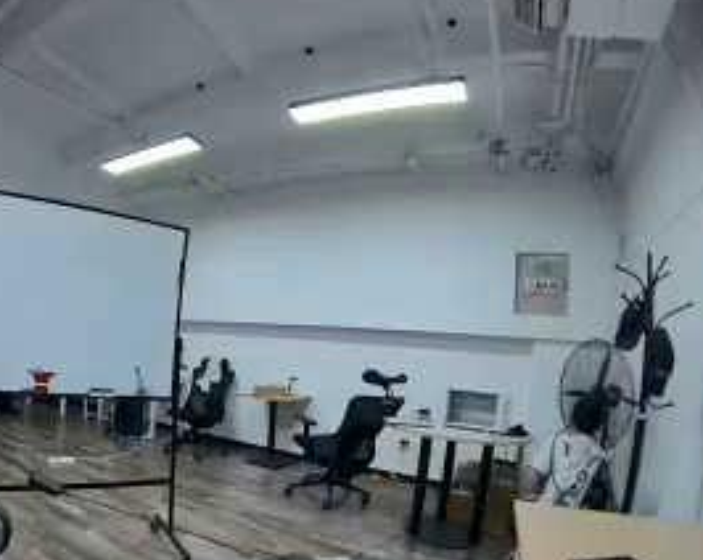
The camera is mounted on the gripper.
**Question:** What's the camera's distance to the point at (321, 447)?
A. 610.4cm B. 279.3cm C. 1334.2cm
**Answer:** B. 279.3cm

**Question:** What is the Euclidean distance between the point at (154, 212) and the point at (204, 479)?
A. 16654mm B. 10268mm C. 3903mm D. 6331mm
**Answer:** C. 3903mm

